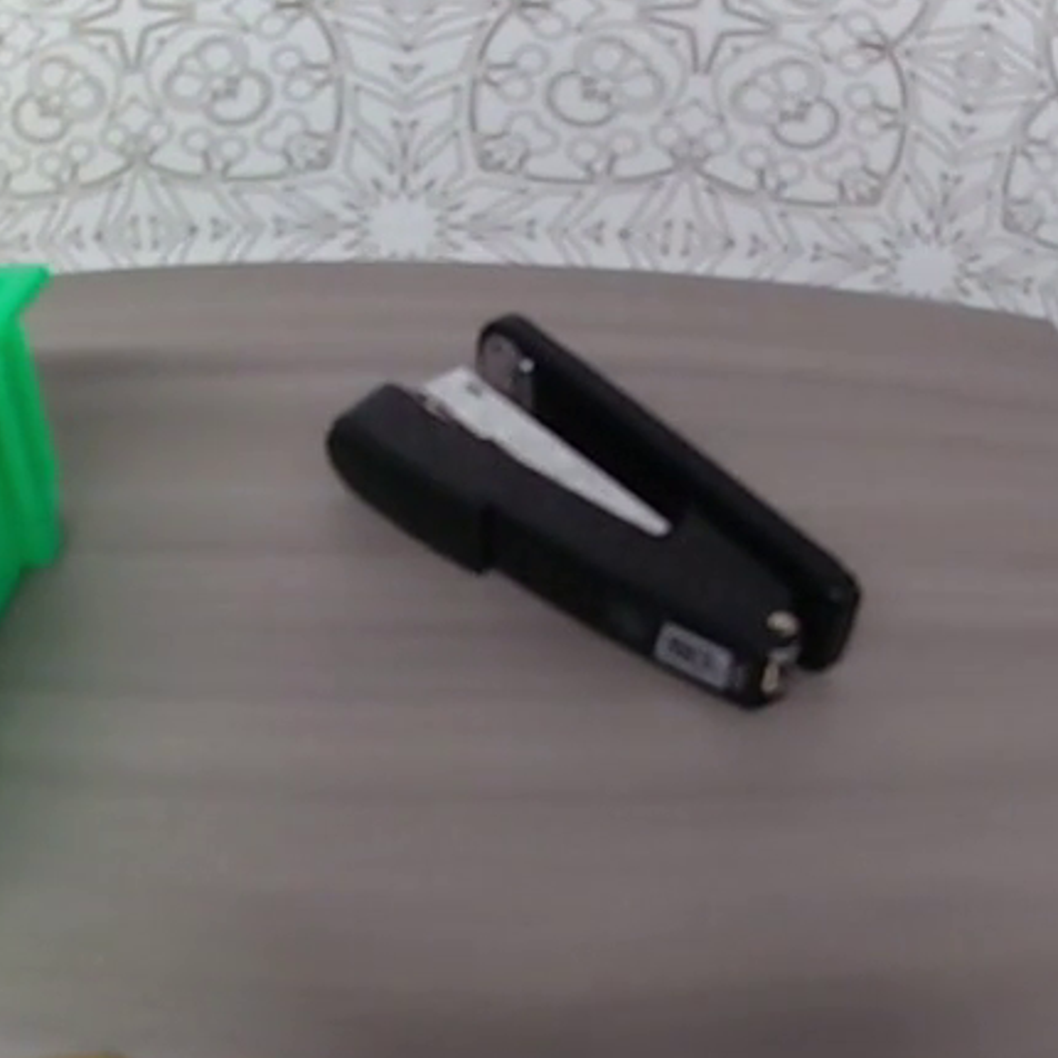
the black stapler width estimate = 5.6 cm
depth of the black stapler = 26.7 cm
